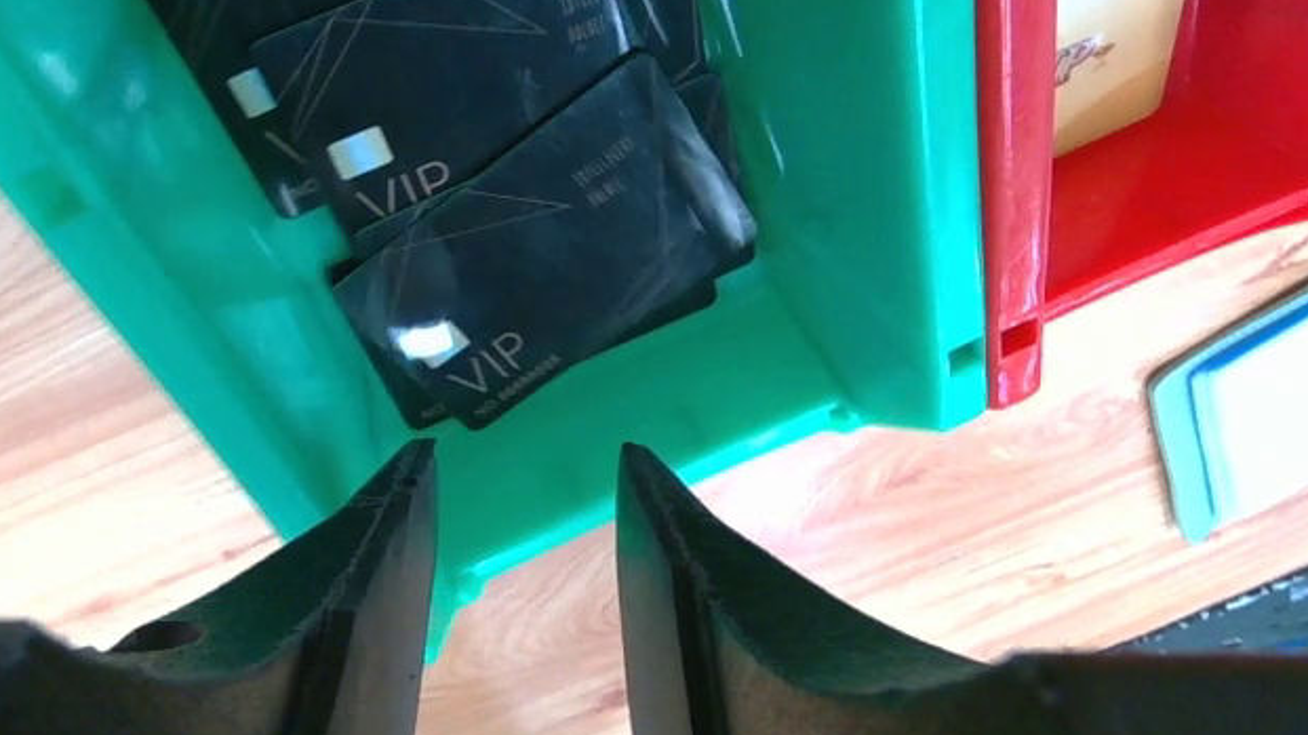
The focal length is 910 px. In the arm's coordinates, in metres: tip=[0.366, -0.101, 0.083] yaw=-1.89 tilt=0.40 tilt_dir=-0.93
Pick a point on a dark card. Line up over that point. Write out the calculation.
Dark card: pixel (434, 68)
Where the gripper would land: (455, 270)
Gap right in the image ≈ -0.004 m
Gap up in the image ≈ 0.046 m
Image right, in the arm's axes = (cos(yaw), sin(yaw)) = (cos(-1.89), sin(-1.89)) = (-0.314, -0.949)
Image up, in the arm's axes = (-sin(yaw), cos(yaw)) = (0.949, -0.314)
Move = gap right * image right + gap up * image up = -0.004 * (-0.314, -0.949) + 0.046 * (0.949, -0.314) = (0.045, -0.011) m
Goal = tip + move = (0.366, -0.101) + (0.045, -0.011) = (0.411, -0.112) m
Distance to move = sqrt(0.045^2 + (-0.011)^2) = 0.046 m
Already lined up (within 0.02 m)? 0.046 >= 0.02, so no
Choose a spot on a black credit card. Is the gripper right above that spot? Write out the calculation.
Black credit card: pixel (595, 226)
Where the gripper would land: (455, 270)
Gap right in the image ≈ 0.032 m
Gap up in the image ≈ 0.008 m
Image right, in the arm's axes = (cos(yaw), sin(yaw)) = (cos(-1.89), sin(-1.89)) = (-0.314, -0.949)
Image up, in the arm's axes = (-sin(yaw), cos(yaw)) = (0.949, -0.314)
Move = gap right * image right + gap up * image up = 0.032 * (-0.314, -0.949) + 0.008 * (0.949, -0.314) = (-0.002, -0.033) m
Goal = tip + move = (0.366, -0.101) + (-0.002, -0.033) = (0.364, -0.134) m
Distance to move = sqrt((-0.002)^2 + (-0.033)^2) = 0.033 m
Lined up (within 0.02 m)? 0.033 >= 0.02, so no
